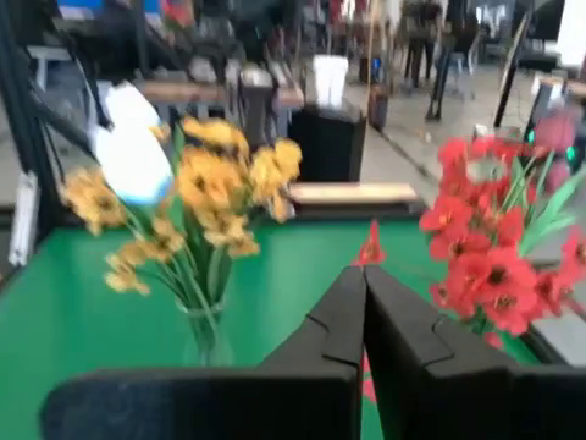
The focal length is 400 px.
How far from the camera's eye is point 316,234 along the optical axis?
771 mm

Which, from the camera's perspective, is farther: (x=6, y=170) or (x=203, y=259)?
(x=6, y=170)

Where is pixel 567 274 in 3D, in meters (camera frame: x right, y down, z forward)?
(0.173, 0.034, 0.239)

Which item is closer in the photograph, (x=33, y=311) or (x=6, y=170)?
(x=33, y=311)

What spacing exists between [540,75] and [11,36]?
402.4cm

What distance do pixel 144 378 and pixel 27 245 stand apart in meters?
0.755

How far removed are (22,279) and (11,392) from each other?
0.223 m

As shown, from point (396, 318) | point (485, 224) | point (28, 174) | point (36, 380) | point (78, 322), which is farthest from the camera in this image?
point (28, 174)

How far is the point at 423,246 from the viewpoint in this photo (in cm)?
75.0

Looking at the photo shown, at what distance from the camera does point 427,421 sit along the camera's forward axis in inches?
2.37

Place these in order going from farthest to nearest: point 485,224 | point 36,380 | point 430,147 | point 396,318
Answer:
point 430,147
point 36,380
point 485,224
point 396,318

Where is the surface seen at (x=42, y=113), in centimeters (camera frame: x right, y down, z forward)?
(-40.1, -17.1, 65.7)

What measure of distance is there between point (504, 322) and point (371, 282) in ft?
0.637

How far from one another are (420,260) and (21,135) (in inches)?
27.46

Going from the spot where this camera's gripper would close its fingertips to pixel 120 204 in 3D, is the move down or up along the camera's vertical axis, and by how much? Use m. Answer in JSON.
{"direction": "up", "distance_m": 0.028}

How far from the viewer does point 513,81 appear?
3.978 meters

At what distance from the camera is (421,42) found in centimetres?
478.2

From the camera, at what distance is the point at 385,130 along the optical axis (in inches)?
180.96

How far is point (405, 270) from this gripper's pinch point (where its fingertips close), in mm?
598

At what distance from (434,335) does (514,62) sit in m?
4.484

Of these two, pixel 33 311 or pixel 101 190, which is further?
pixel 33 311

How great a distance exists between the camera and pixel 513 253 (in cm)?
24.1

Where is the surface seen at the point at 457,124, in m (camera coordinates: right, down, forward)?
(2.029, -1.183, 4.757)

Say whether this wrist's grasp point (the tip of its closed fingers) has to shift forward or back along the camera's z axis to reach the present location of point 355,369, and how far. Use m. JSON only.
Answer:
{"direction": "back", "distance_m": 0.051}

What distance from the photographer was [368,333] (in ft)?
0.296

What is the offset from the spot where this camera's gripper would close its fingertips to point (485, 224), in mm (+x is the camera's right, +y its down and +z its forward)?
(110, -15, 146)

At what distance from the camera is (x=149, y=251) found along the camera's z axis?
29.2 centimetres
